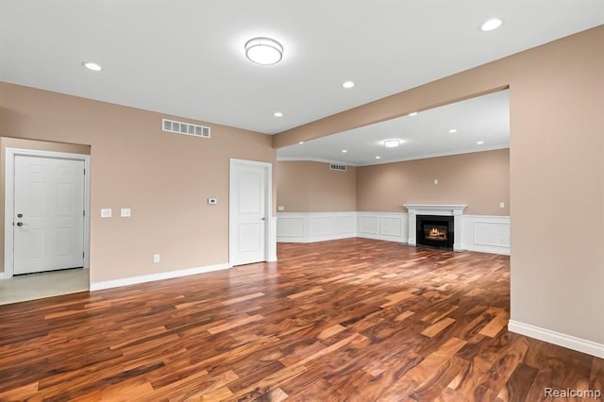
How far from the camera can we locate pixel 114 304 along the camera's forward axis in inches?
134

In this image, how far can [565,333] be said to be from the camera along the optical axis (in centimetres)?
239

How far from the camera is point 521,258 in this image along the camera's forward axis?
265cm

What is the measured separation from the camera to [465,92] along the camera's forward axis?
3.01m

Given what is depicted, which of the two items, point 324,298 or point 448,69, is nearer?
point 448,69

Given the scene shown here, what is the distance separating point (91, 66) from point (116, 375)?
309 cm

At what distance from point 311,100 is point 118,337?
3.62m

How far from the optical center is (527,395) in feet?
5.86

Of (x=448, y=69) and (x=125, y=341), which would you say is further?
(x=448, y=69)

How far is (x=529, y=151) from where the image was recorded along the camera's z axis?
8.51 feet

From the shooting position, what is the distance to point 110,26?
2.31m

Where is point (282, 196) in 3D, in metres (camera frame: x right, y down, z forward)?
(-0.64, -0.14, 8.98)

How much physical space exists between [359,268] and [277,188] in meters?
4.51

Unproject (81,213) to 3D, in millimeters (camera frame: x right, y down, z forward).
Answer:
(-4296, 248, 5273)

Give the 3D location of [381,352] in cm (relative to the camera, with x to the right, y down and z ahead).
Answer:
(68, 130, 232)

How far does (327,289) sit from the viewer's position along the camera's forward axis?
4.01 meters

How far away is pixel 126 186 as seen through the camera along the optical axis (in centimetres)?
421

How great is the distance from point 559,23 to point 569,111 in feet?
2.42

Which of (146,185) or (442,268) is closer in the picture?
(146,185)

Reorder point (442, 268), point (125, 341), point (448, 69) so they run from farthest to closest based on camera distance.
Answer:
point (442, 268) → point (448, 69) → point (125, 341)

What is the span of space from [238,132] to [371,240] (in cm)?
603

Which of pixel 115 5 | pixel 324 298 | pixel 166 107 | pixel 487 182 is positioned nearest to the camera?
pixel 115 5

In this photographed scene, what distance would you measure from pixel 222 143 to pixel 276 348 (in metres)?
3.93
